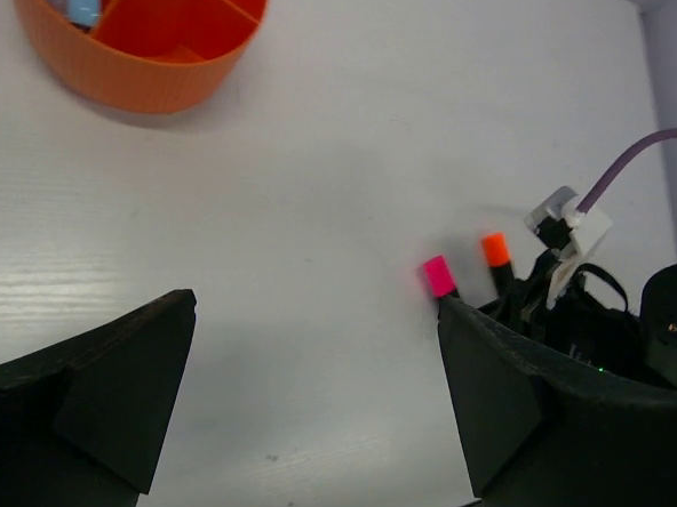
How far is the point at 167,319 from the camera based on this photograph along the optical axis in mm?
127

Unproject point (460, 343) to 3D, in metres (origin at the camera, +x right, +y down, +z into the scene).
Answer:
(0.033, 0.025, 0.123)

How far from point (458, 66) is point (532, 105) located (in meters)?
0.13

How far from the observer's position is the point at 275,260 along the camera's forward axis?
1.218ft

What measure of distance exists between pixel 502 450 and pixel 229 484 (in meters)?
0.29

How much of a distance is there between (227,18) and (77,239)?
0.583 ft

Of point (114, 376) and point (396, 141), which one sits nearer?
point (114, 376)

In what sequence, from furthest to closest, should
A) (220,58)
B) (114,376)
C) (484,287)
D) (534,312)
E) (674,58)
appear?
(674,58) > (484,287) > (534,312) > (220,58) > (114,376)

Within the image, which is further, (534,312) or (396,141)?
(396,141)

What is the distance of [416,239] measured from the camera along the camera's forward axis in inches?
17.77

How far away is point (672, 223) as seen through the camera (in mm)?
729

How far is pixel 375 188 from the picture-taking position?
1.425 ft

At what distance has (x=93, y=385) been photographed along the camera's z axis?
8.8 centimetres

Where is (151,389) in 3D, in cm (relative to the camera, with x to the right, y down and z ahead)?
(-4.9, 3.6, 11.6)

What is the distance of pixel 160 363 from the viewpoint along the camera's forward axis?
0.398 ft

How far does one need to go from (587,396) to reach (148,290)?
306 millimetres

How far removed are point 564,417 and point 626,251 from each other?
691mm

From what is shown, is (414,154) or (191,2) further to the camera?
(414,154)

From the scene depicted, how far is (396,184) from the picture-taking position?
44.7 cm

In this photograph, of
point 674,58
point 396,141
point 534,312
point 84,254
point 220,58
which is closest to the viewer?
point 220,58

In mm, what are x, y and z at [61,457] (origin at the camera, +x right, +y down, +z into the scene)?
(-49, 36, 78)

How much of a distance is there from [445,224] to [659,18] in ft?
2.23

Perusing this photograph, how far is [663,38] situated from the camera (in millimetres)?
790
